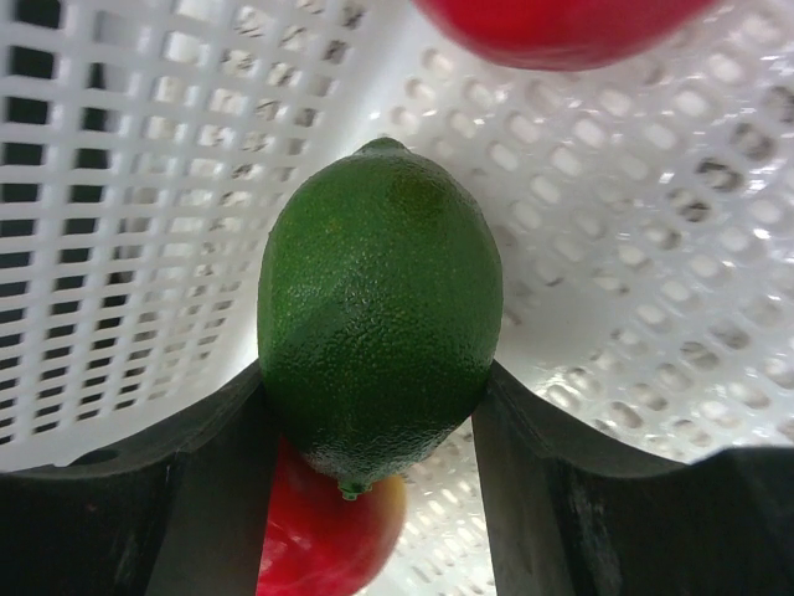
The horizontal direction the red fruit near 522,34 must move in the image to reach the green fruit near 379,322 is left.
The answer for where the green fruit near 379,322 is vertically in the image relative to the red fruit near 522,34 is down.
